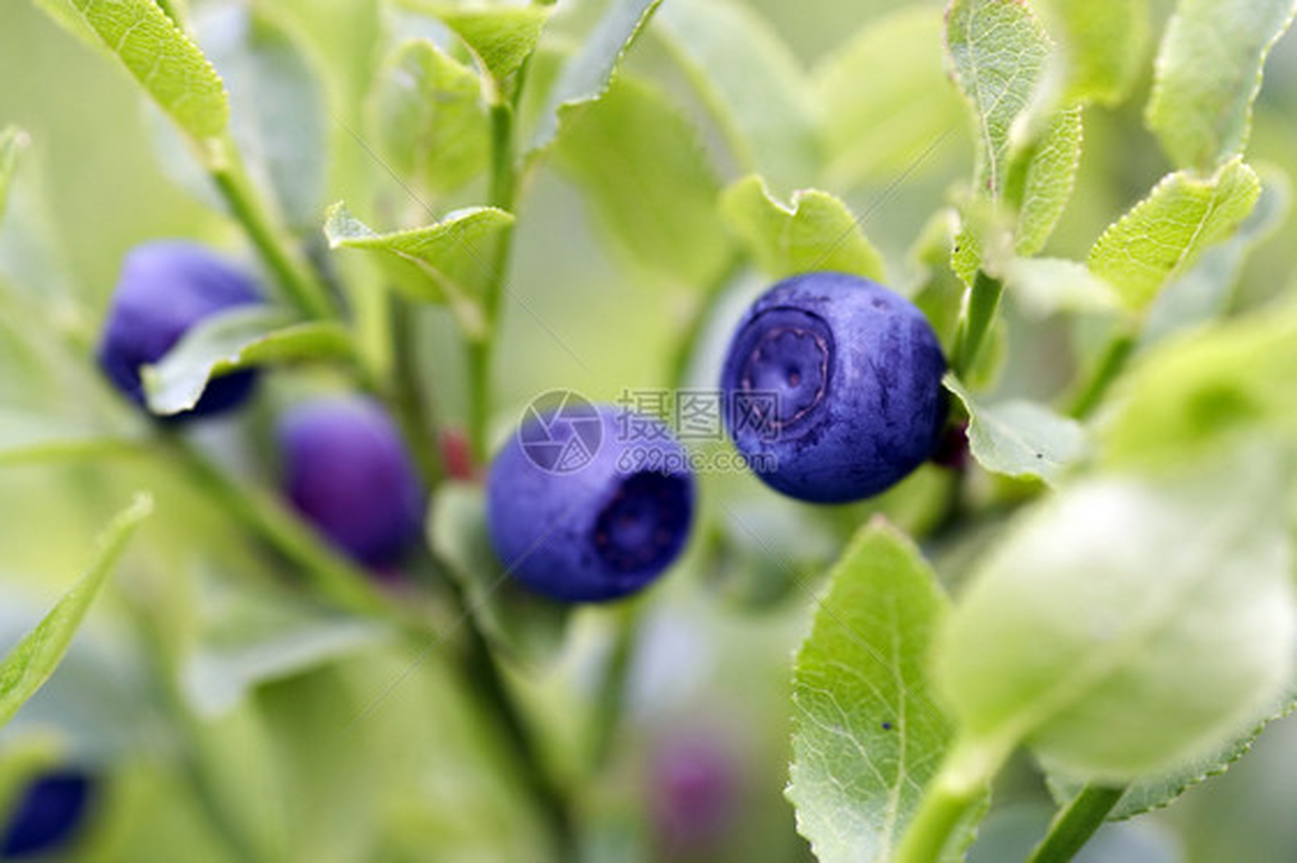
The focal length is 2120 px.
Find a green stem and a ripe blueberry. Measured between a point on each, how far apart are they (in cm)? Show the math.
Green stem: pixel (282, 534), depth ≈ 8.4 cm
Ripe blueberry: pixel (834, 388), depth ≈ 6.9 cm
Gap in the image plane ≈ 2.1 cm
Depth gap = 8.4 − 6.9 = 1.5 cm
Total distance = √(gap in the image plane² + depth gap²) = √(2.1² + 1.5²) = 2.6 cm
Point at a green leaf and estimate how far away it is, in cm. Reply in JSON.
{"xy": [1131, 621], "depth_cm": 5.4}
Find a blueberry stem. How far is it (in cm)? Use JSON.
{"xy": [268, 238], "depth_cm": 7.8}
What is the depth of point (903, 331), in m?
0.07
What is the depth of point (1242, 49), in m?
0.07
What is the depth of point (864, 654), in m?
0.07
